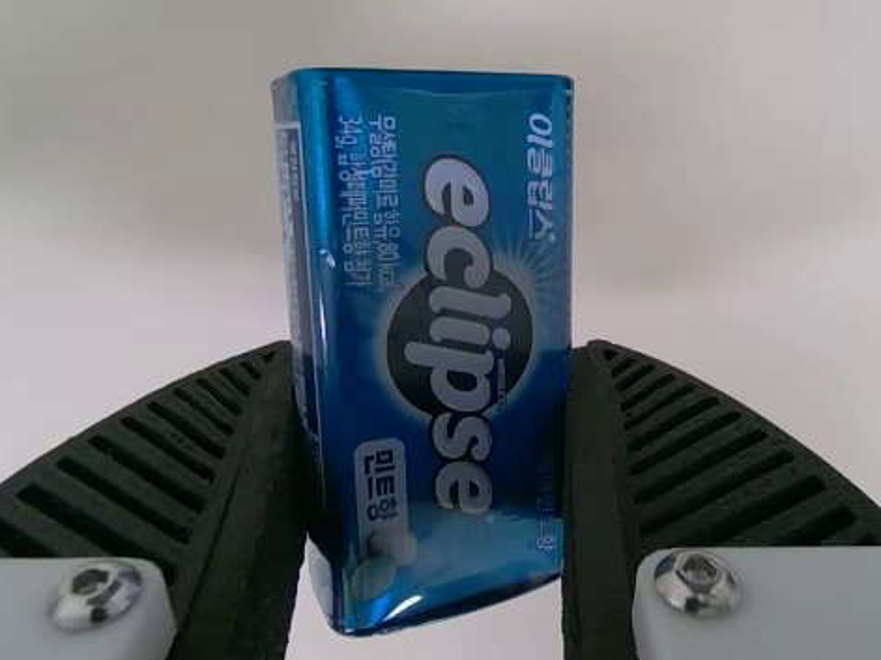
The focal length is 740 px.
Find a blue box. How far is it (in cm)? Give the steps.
Position in the image: (423, 178)
Endpoints: (422, 71), (422, 621)
Size in pixels = 621 - 71 = 550 px
Actual size: about 7.2 cm
Depth = focal length * actual size / size in pixels = 740 * 7.2 / 550 = 9.7 cm
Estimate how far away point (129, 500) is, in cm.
8.0
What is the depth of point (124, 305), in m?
0.176
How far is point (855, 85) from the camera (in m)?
0.194
